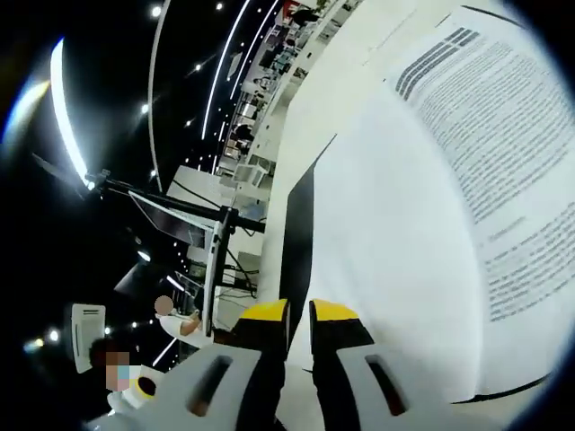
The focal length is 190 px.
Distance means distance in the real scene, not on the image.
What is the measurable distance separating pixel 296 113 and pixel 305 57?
1667 mm

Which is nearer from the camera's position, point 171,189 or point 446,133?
point 446,133

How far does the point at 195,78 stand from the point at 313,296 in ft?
15.683

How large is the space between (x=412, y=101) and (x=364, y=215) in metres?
0.122

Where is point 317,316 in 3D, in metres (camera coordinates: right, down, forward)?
(0.012, 0.051, 0.090)

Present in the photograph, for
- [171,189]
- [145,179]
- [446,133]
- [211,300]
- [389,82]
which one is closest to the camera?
[446,133]

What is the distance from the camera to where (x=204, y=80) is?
3260 mm

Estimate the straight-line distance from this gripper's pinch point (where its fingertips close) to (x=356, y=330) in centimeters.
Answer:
5.8

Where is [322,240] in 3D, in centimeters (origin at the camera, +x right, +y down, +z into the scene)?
(3.4, 2.6, 23.3)

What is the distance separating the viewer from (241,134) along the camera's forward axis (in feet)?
13.661

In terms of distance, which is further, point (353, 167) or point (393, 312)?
point (353, 167)

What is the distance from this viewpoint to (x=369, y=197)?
0.548 feet

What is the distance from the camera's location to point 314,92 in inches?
19.56

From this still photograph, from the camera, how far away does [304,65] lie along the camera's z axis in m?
1.605

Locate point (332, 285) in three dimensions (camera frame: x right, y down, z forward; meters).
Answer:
(0.039, 0.068, 0.183)

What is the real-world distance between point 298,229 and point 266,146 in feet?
8.183

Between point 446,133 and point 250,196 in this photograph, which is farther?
point 250,196

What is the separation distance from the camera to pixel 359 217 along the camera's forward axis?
0.174m

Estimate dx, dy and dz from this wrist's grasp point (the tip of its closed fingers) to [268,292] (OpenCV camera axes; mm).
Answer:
(-60, 90, 248)

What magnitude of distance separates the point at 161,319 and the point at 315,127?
7.550 ft

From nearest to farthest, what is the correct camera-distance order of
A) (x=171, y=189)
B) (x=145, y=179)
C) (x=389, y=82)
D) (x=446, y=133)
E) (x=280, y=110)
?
(x=446, y=133), (x=389, y=82), (x=280, y=110), (x=145, y=179), (x=171, y=189)

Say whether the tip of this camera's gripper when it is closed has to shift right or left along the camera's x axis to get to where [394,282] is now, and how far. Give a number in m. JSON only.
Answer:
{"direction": "right", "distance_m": 0.065}

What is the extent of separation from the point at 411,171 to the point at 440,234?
0.057 m

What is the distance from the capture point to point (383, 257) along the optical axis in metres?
0.132

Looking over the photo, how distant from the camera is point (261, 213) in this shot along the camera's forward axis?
3802mm

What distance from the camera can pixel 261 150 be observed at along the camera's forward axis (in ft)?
8.557

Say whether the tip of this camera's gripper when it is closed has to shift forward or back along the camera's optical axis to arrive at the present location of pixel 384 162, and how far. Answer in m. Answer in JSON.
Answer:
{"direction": "forward", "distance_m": 0.030}
